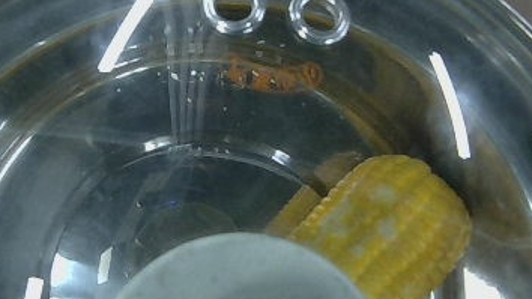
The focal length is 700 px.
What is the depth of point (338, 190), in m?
0.267
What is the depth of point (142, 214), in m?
0.292
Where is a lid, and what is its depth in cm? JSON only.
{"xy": [128, 87], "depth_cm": 26.3}
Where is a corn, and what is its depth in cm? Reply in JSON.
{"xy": [392, 226], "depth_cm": 23.6}
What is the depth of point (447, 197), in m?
0.236
